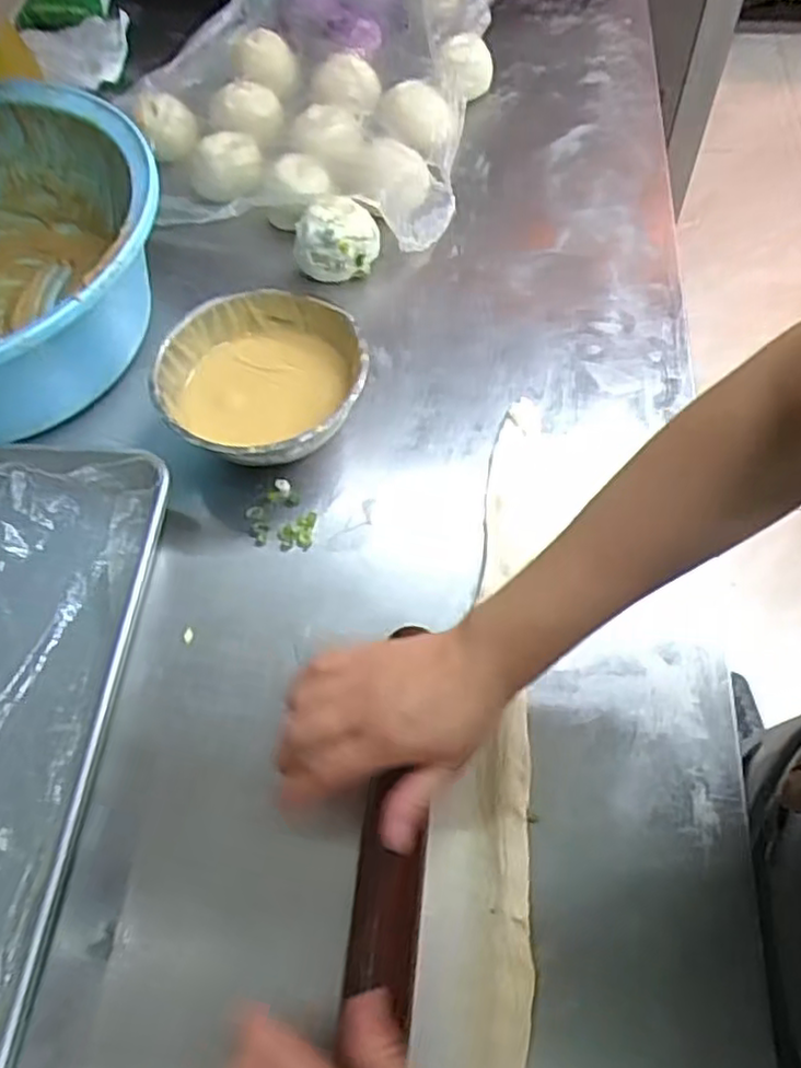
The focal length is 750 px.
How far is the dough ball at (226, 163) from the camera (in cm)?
79.3
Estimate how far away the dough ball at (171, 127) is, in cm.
84.9
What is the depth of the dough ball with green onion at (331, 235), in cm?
72.3
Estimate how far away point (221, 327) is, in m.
0.580
